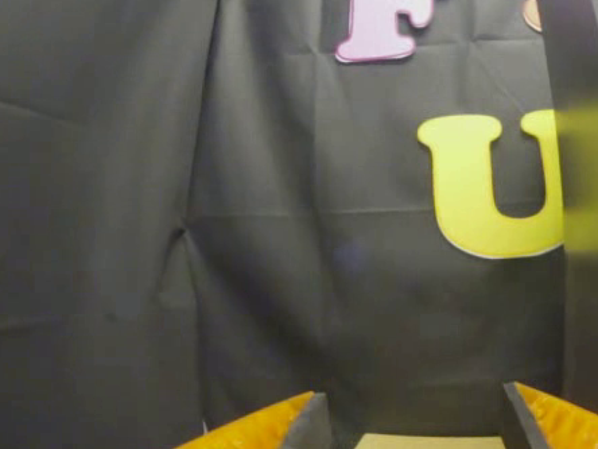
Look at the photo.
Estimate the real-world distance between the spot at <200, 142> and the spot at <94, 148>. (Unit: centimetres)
My estimate is 26.6 cm.
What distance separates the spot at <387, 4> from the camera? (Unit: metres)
0.866 m or so.
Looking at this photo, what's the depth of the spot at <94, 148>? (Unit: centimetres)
I'd say 70.8 cm.
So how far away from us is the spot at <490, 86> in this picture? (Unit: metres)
The spot at <490, 86> sits about 0.764 m away.
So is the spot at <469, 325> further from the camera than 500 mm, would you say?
yes
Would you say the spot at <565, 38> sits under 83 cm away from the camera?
yes
